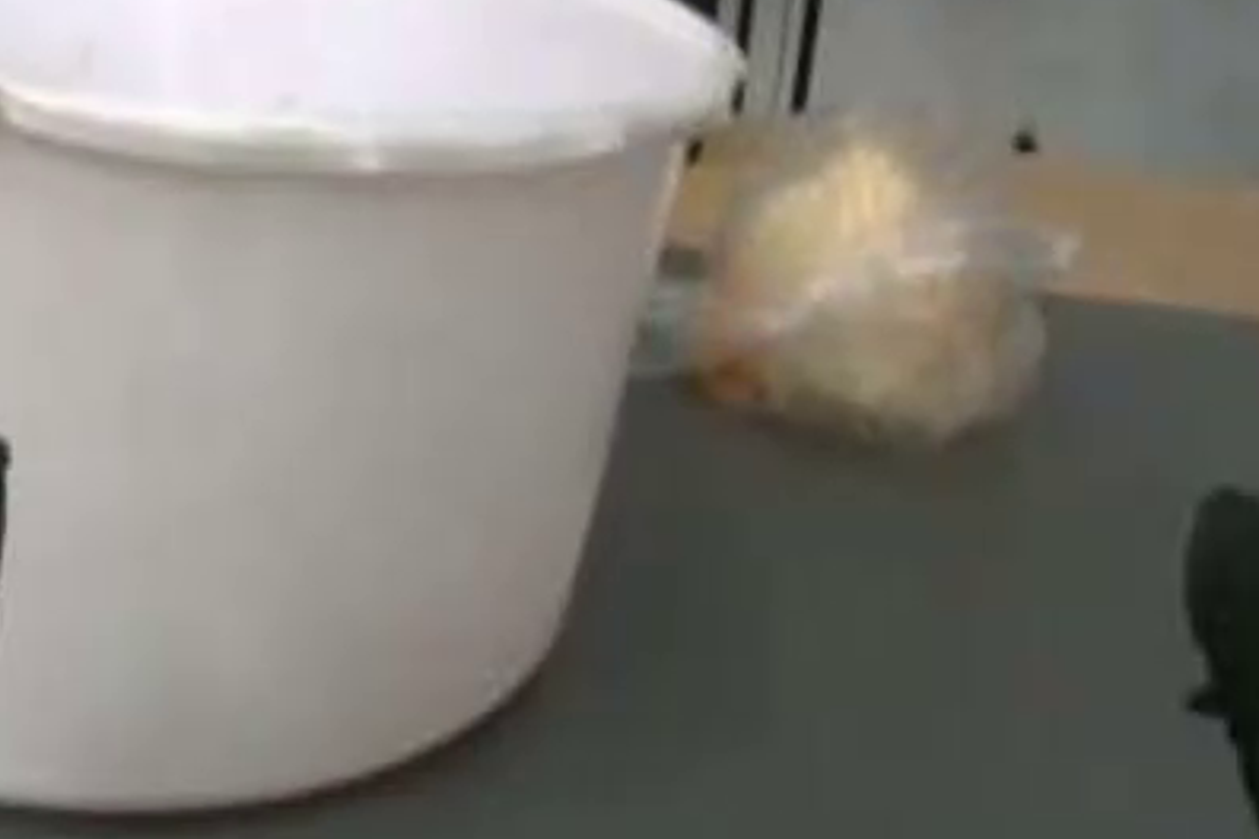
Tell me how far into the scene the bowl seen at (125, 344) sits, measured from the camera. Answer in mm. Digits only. 208
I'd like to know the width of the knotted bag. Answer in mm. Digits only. 94
